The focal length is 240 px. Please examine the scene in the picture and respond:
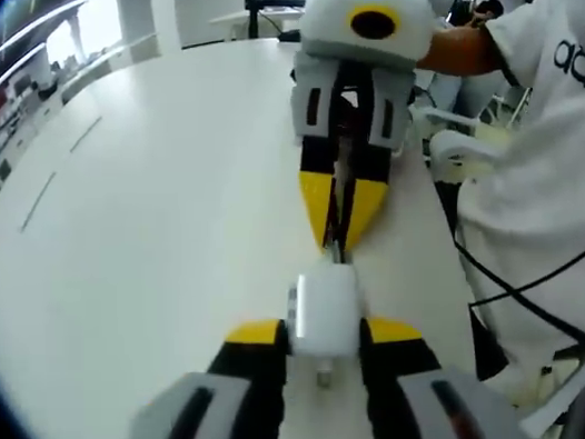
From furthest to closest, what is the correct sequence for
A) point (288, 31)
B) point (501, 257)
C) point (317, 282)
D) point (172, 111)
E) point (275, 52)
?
point (288, 31) > point (275, 52) > point (172, 111) > point (501, 257) > point (317, 282)

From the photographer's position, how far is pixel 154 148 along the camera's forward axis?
243 mm

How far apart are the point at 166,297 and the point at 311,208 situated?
12.0cm

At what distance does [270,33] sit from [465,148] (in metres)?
2.368

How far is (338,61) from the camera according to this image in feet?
0.415

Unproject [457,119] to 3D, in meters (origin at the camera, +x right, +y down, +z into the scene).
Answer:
(0.570, -0.352, 0.613)

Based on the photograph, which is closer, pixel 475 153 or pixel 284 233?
pixel 284 233

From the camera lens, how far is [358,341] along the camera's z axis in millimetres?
97

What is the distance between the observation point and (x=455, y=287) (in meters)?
0.136

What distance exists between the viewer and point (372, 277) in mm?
148

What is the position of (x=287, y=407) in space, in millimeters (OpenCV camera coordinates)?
(-7, 108, 103)

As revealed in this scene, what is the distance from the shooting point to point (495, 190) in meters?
0.247

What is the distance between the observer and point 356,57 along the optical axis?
121 millimetres

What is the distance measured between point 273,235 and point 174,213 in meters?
0.091

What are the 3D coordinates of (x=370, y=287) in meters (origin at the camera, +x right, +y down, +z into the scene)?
(0.051, 0.045, 0.144)

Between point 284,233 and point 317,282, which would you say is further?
point 284,233

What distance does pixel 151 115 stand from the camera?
29.8cm

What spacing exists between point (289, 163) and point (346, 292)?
0.139m

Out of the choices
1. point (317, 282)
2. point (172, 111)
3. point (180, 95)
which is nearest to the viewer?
point (317, 282)

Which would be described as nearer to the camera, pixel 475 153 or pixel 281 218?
pixel 281 218

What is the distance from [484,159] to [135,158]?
617mm

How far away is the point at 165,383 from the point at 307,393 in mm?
92

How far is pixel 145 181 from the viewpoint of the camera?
0.690 feet
